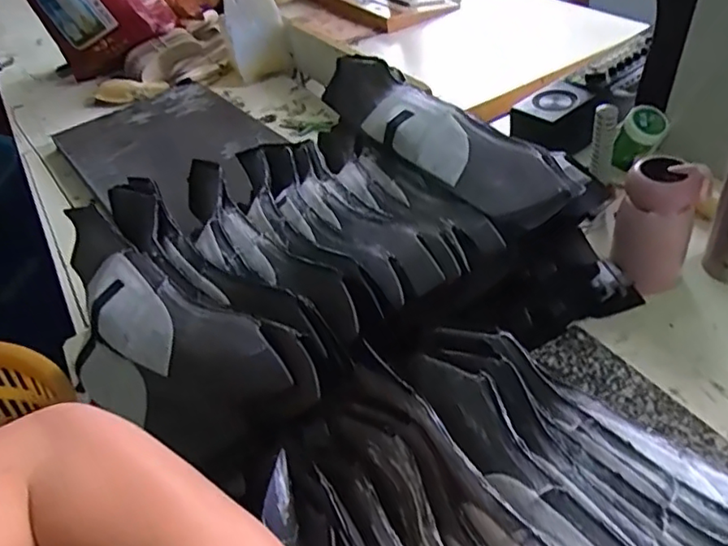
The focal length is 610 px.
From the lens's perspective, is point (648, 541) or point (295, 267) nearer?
point (648, 541)

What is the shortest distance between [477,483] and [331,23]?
3.946 ft

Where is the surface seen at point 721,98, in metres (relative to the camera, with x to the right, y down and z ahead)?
(0.420, -0.205, 0.691)

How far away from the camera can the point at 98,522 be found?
0.261 metres

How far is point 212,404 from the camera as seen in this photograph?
1.614 ft

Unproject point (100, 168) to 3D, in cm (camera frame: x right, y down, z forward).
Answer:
(-44.4, -17.6, 104.4)

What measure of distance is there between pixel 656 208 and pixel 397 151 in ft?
0.868

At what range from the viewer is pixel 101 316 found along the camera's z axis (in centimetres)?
50.7

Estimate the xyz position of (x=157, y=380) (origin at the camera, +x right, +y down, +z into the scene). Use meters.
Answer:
(-0.166, 0.087, 0.497)

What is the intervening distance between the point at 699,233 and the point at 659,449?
391 millimetres

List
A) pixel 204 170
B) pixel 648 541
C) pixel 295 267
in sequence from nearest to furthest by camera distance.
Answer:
pixel 648 541 → pixel 295 267 → pixel 204 170

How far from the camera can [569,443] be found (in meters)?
0.384

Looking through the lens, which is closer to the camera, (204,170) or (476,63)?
(204,170)

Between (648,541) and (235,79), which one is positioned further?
(235,79)

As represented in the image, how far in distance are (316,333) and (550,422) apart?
0.613ft

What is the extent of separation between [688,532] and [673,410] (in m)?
0.186

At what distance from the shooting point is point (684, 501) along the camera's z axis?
342 millimetres

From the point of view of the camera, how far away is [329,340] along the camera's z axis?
0.472 metres

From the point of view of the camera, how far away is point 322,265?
1.663ft

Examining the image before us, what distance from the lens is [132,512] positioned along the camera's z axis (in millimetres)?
262

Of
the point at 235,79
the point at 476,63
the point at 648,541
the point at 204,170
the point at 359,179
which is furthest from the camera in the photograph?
the point at 476,63

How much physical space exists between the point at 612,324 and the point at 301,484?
37.3cm

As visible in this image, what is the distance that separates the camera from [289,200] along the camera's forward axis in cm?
56.9
